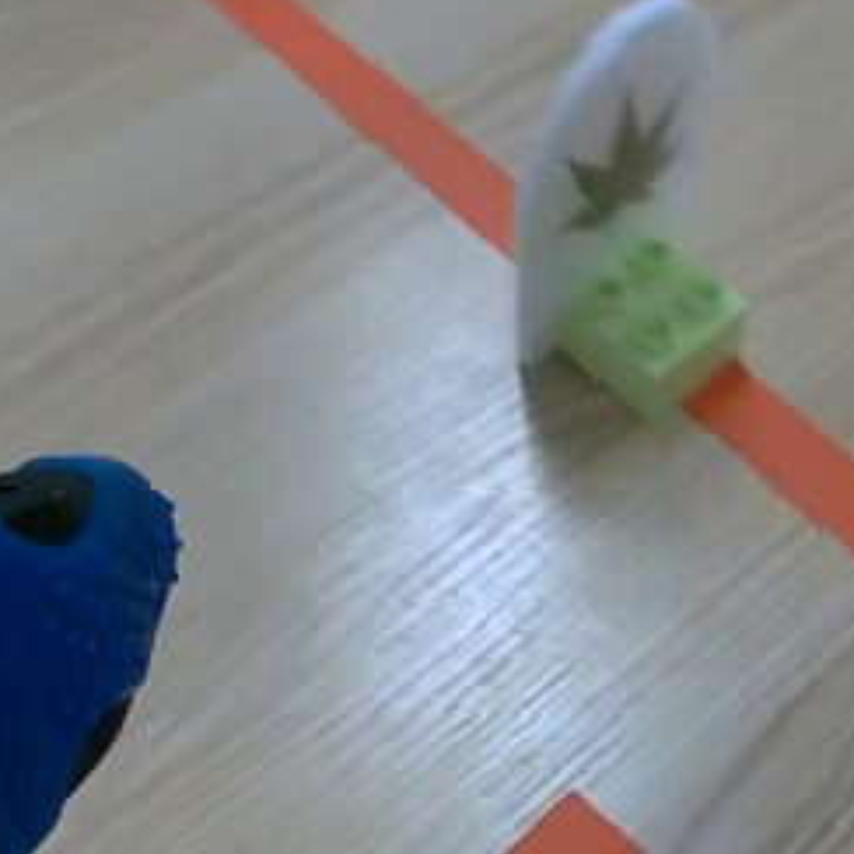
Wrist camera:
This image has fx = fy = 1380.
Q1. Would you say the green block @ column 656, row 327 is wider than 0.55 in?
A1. yes

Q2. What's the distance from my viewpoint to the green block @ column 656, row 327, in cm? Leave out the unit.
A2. 30.4

